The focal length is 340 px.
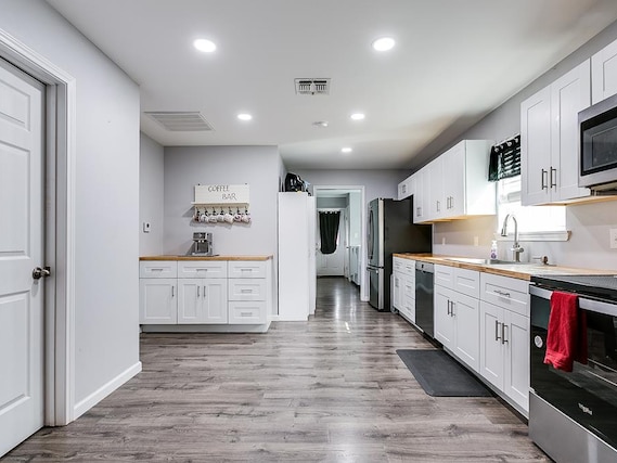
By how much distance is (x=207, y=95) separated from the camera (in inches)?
120

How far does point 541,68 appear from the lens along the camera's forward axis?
8.38 feet

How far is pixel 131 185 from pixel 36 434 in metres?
1.68

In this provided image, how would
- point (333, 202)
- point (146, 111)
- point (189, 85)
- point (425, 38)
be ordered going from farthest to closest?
point (333, 202), point (146, 111), point (189, 85), point (425, 38)

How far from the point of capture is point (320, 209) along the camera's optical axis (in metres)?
10.1

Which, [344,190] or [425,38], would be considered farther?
[344,190]

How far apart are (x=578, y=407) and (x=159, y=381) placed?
2.63 m

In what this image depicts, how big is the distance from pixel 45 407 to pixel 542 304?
2.81m

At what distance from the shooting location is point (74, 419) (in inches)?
80.0

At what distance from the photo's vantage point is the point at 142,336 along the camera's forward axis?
3866 millimetres

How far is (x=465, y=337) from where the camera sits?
268cm

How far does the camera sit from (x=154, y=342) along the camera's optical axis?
12.0 feet

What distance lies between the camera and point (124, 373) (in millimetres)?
2555

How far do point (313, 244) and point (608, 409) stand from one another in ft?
13.1

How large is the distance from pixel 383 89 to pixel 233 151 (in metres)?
2.41

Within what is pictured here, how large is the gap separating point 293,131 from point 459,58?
2053mm

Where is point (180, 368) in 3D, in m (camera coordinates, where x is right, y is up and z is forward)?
(-1.09, -1.16, 2.89)

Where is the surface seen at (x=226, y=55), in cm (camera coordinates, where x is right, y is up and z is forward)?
(-58, 123, 238)

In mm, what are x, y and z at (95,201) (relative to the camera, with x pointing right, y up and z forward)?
(-1397, 200, 2236)

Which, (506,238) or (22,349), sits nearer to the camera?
(22,349)

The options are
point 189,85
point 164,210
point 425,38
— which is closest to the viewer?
point 425,38

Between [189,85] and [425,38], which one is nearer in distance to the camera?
[425,38]

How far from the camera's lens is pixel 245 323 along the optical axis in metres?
3.93
